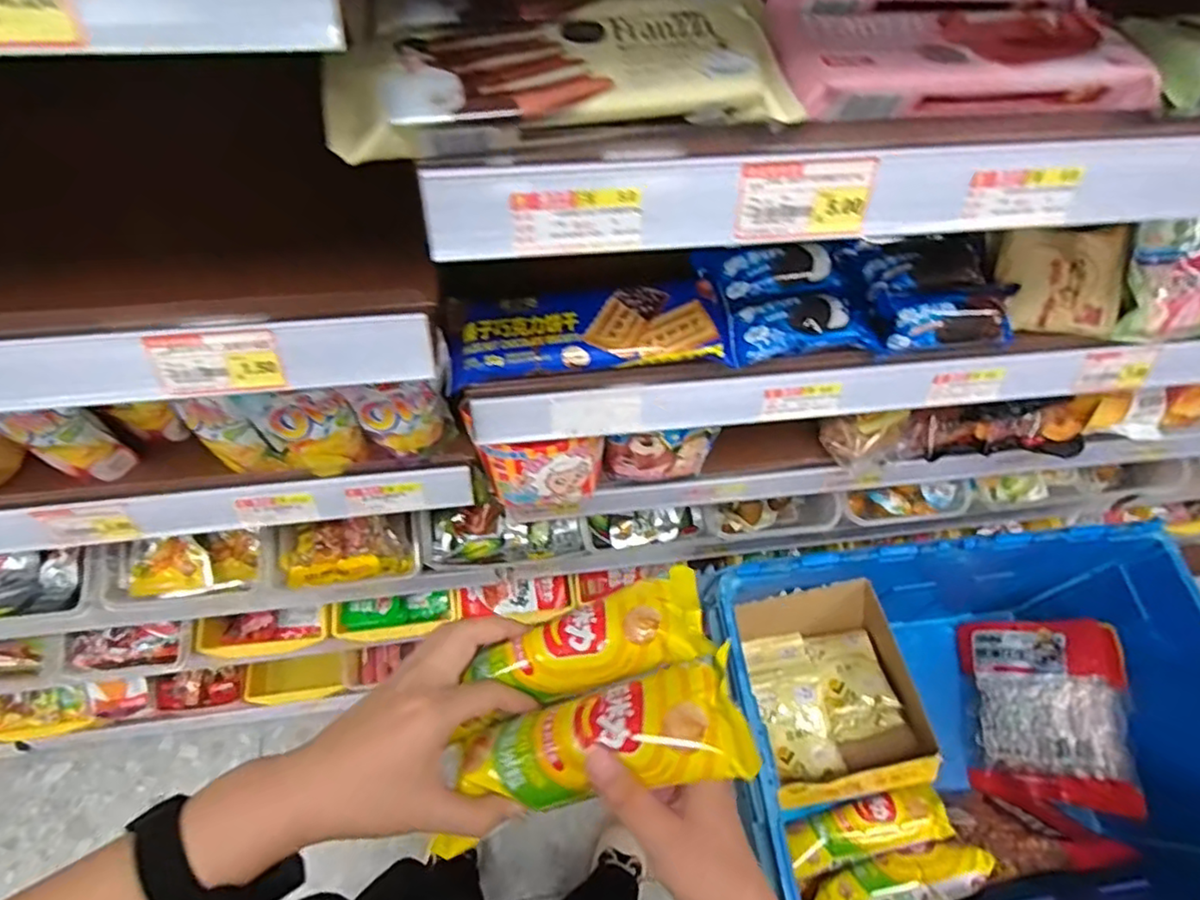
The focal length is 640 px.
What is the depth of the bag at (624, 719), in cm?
36.9
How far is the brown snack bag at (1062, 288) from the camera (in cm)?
51.2
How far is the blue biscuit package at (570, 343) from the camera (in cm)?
46.9
